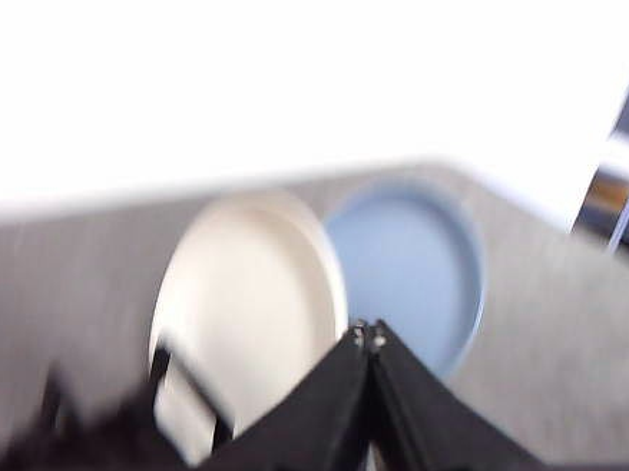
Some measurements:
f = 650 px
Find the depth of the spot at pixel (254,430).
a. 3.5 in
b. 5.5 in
a
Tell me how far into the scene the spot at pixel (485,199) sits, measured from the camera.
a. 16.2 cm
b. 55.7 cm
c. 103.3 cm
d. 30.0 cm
c
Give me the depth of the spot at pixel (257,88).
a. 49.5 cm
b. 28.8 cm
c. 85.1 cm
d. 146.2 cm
c
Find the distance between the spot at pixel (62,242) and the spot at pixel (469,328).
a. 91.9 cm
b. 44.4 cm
b
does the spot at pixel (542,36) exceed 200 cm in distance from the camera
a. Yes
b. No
b
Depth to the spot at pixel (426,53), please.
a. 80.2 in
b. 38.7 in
b
